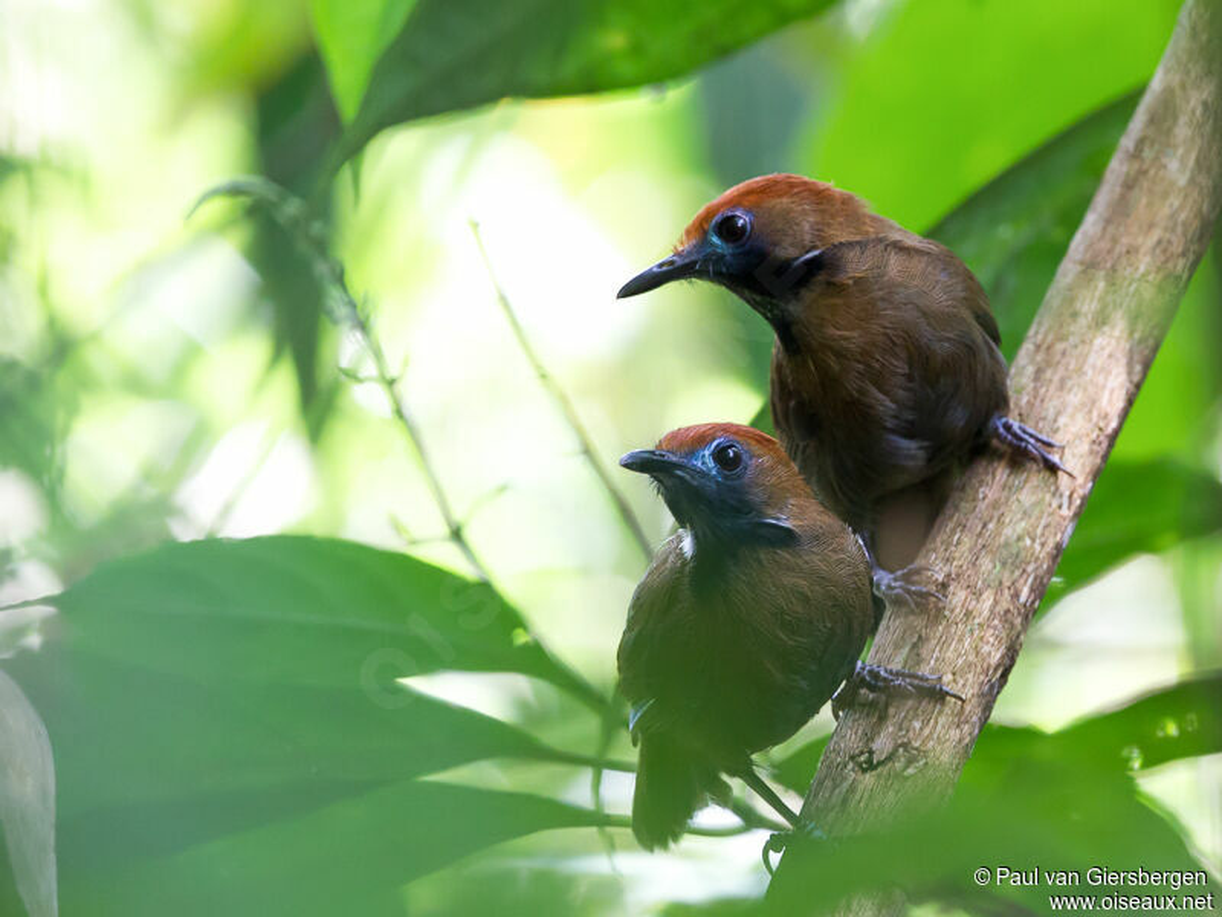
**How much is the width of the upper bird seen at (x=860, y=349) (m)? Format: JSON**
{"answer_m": 0.075}

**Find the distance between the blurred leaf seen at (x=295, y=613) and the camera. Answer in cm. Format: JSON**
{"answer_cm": 40.0}

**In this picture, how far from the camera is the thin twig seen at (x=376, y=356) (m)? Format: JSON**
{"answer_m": 0.514}

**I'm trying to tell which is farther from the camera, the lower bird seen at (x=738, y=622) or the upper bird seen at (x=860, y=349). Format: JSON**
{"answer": "upper bird"}

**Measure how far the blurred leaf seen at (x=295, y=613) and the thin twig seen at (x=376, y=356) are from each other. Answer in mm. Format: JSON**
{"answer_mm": 132}

